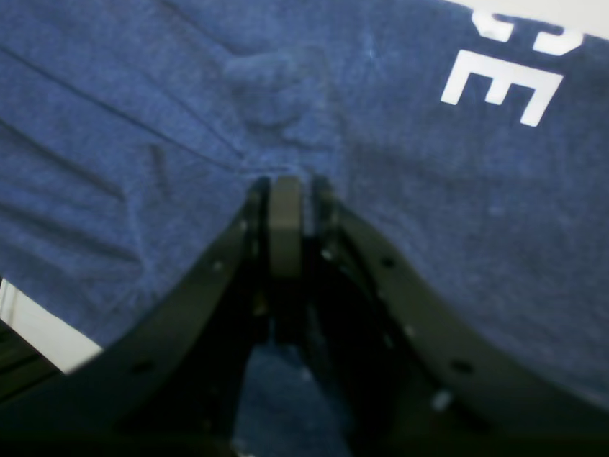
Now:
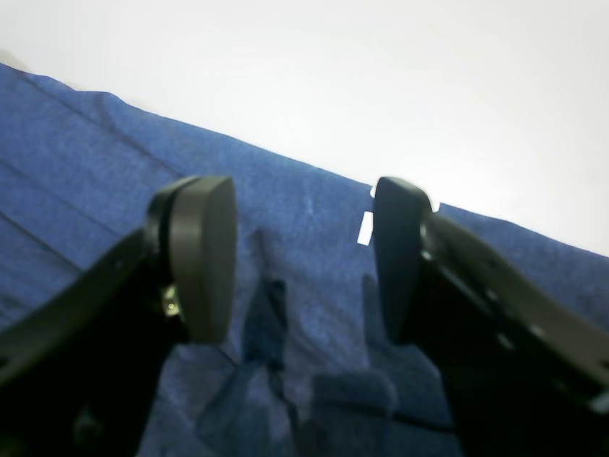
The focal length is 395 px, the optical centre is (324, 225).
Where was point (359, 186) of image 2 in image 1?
[452, 8]
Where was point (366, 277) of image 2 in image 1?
[449, 152]
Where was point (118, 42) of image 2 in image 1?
out of view
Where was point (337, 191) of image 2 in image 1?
[415, 18]
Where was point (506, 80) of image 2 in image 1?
out of view
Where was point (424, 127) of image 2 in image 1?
out of view
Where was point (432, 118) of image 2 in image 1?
out of view
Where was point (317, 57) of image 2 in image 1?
out of view
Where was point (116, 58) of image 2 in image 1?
out of view
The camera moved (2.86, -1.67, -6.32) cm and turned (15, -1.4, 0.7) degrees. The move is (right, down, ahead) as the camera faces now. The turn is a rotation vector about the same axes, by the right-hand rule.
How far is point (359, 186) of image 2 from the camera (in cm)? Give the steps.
In image 1: (452, 8)
Lens distortion: small
With the camera's turn undone = (452, 8) rotated by (-15, 1.4, -0.7) degrees = (448, 126)
Parallax in x = 448 − 359 = 89 px
Pixels from centre = 448 − 324 = 124 px
Depth = (focal length × move right − pixels from centre × move ahead) / parallax = (395 × 2.86 − 124 × (-6.32)) / 89 = (1129.7 − (-783.68)) / 89 = 1913.38 / 89 = 21.5 cm
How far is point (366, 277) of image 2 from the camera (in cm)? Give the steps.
In image 1: (449, 152)
Lens distortion: small
With the camera's turn undone = (449, 152) rotated by (-15, 1.4, -0.7) degrees = (458, 255)
Parallax in x = 458 − 366 = 92 px
Pixels from centre = 458 − 324 = 134 px
Depth = (focal length × move right − pixels from centre × move ahead) / parallax = (395 × 2.86 − 134 × (-6.32)) / 92 = (1129.7 − (-846.88)) / 92 = 1976.58 / 92 = 21.5 cm
